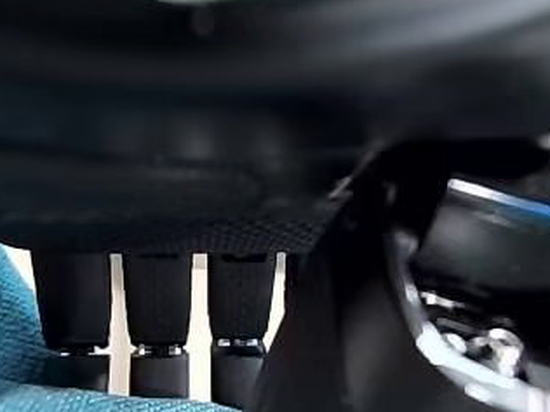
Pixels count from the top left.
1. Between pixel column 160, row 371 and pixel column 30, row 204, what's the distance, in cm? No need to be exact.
8
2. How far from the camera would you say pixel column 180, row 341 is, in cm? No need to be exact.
14
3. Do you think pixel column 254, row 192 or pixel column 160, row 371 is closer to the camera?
pixel column 254, row 192
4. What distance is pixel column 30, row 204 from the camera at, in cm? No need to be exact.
7
